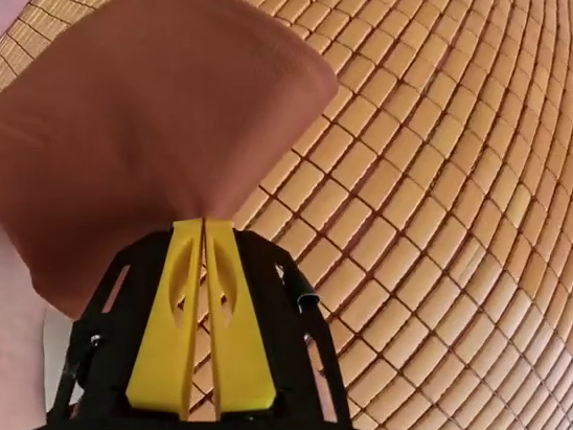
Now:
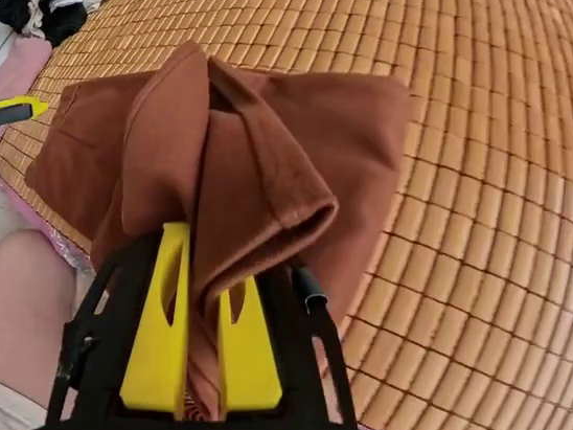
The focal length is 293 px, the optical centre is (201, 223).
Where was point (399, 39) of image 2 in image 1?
[549, 156]
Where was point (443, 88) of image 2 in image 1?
[566, 251]
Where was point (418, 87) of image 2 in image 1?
[548, 240]
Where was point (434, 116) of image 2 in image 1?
[547, 288]
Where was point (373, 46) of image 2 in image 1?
[525, 153]
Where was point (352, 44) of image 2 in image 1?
[505, 137]
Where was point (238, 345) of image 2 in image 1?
moved
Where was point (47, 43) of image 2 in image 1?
out of view
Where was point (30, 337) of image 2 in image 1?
out of view
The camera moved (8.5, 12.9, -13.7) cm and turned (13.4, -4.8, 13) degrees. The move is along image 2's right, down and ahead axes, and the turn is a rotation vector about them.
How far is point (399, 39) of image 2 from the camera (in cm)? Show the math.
In image 1: (549, 156)
Lens distortion: too large to triangulate
Depth ≈ 28.7 cm
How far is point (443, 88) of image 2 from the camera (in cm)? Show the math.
In image 1: (566, 251)
Lens distortion: too large to triangulate
Depth ≈ 24.7 cm
